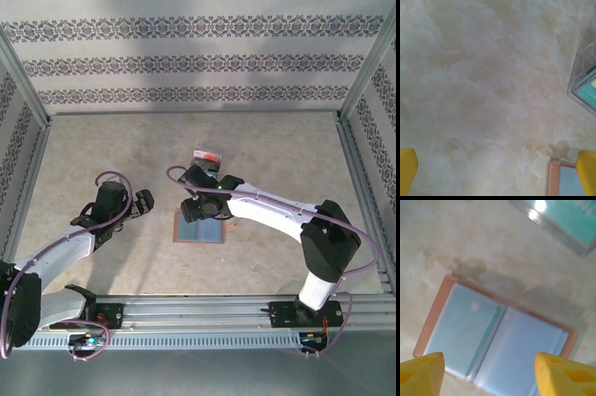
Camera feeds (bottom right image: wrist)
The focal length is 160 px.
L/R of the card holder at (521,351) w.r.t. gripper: Right.
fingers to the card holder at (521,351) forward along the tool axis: 0.062 m.
